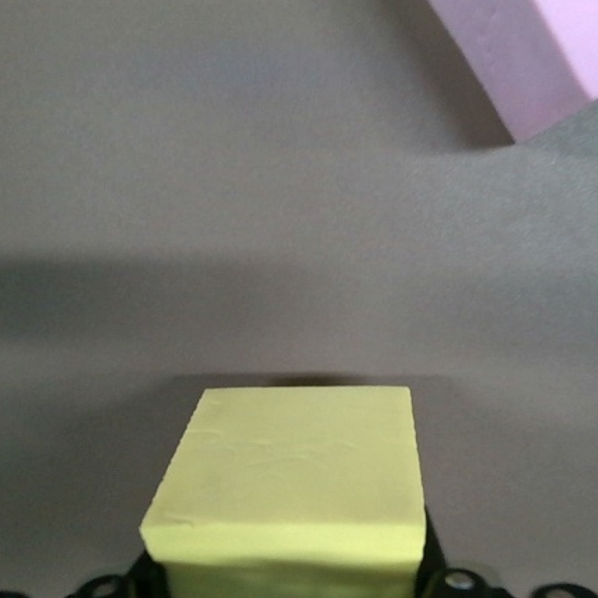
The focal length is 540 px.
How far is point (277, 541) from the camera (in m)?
0.11
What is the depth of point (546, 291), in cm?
19.9
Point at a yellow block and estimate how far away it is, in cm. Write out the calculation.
Pixel: (284, 523)
Endpoints: (142, 524), (425, 524)
Apparent size = 425 - 142 = 283 px
Physical size ≈ 6.0 cm
Depth = focal length * physical size / apparent size = 540 * 6.0 / 283 = 11.4 cm
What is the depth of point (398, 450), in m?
0.14
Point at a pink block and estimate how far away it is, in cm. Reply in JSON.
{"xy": [546, 52], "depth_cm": 13.4}
